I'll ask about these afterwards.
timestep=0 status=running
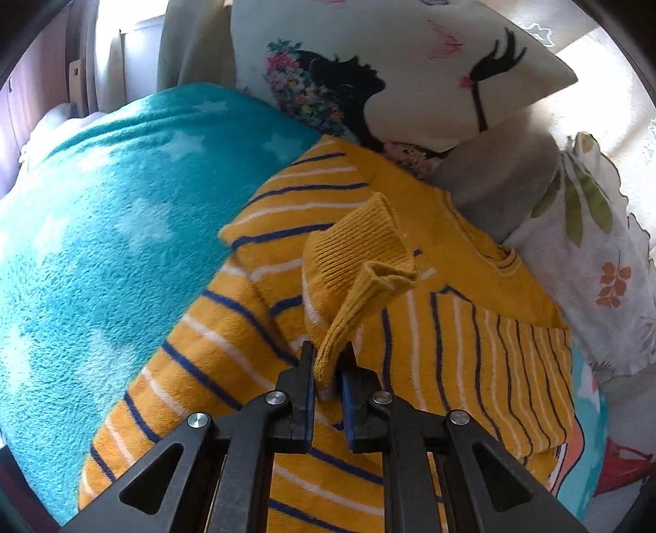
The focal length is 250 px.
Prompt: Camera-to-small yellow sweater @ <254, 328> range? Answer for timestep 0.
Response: ~12.3 cm

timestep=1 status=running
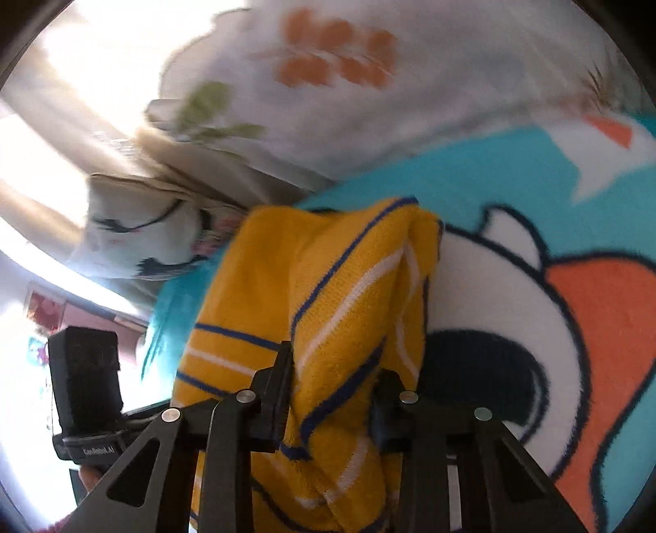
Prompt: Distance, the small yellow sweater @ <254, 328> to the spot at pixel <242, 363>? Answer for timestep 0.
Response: ~1.9 cm

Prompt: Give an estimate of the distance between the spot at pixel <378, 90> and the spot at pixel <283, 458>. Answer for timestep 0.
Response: ~29.1 cm

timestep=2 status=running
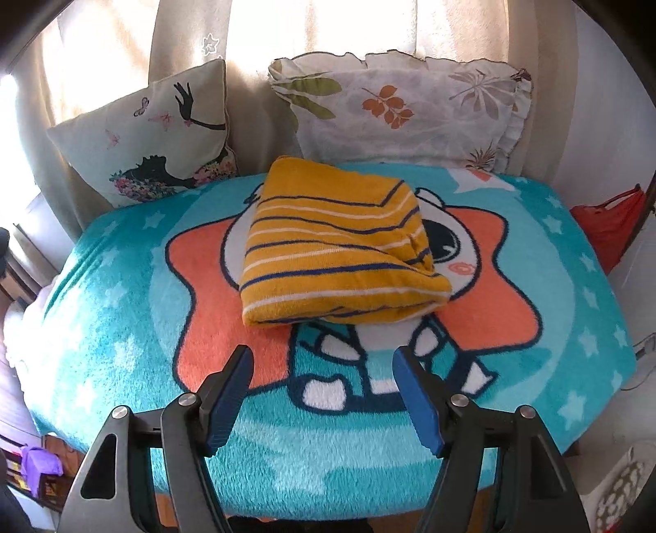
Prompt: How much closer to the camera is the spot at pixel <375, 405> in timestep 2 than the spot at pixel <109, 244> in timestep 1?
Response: 4.8 cm

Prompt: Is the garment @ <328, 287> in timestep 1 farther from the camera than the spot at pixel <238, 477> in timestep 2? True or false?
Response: false

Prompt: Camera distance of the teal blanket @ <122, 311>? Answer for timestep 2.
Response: ~27.1 cm

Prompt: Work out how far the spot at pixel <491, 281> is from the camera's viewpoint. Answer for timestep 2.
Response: ~26.7 cm

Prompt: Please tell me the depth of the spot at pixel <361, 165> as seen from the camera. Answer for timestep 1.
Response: ~20.1 cm

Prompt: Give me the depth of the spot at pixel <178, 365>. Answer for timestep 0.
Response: ~10.2 cm

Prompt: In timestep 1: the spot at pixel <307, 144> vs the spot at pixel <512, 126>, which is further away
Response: the spot at pixel <307, 144>

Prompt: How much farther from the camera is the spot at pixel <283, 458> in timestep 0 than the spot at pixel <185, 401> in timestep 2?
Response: 3.6 cm

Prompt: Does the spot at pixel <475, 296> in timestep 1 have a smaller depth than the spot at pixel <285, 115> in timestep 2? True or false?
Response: true

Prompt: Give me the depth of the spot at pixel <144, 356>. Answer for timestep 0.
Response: ~11.0 cm

